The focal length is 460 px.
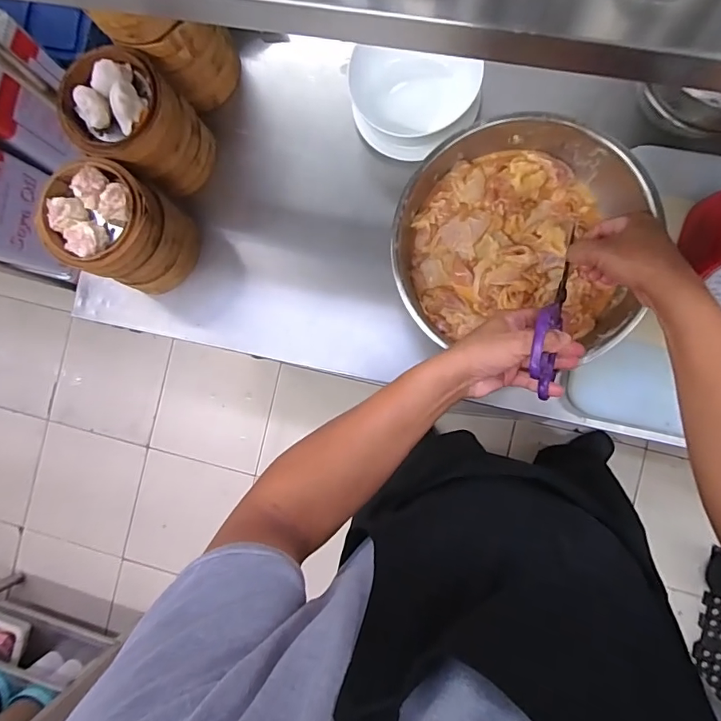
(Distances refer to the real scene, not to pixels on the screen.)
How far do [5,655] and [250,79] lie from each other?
1716 mm

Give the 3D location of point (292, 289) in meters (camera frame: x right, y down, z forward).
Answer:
(-0.110, -0.116, 0.758)

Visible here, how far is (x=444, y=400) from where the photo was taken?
497 millimetres

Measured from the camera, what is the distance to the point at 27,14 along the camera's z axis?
1095mm

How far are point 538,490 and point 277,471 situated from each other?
0.262 meters

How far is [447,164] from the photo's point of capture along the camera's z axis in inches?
25.26

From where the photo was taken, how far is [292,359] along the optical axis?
0.739m

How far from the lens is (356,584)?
0.332 m

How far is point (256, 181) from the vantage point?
758 mm

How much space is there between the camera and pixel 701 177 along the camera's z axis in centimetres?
65.1

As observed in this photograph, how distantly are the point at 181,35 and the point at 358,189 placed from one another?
12.28 inches

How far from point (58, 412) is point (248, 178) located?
147.0 cm

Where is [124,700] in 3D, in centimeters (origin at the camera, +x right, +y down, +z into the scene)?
(-11.9, 17.2, 23.5)

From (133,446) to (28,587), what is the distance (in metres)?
0.634

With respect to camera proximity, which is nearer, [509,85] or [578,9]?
[578,9]

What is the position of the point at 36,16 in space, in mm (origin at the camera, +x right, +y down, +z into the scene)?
(-775, -823, 1111)

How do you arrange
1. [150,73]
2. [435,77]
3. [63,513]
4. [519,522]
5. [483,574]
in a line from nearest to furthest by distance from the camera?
1. [483,574]
2. [519,522]
3. [150,73]
4. [435,77]
5. [63,513]

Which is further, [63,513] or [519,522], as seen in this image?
[63,513]

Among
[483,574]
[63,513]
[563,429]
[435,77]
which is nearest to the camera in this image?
[483,574]

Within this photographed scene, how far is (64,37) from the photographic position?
114.3cm

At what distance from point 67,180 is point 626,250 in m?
0.700

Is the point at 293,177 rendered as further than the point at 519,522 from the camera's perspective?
Yes

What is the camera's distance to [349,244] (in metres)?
0.762
